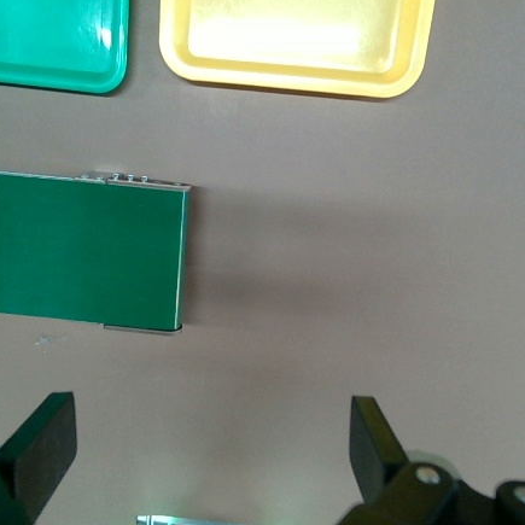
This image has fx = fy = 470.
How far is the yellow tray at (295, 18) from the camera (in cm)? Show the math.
Physical size ≈ 26.6 cm
Edges: (159, 22), (431, 22)
Size in the image = 431 - 159 = 272 px
Distance from the camera = focal length × physical size / size in the image = 470 × 26.6 / 272 = 46.0 cm
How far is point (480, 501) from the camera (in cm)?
10.3
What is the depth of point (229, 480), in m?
0.620
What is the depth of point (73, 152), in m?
0.520
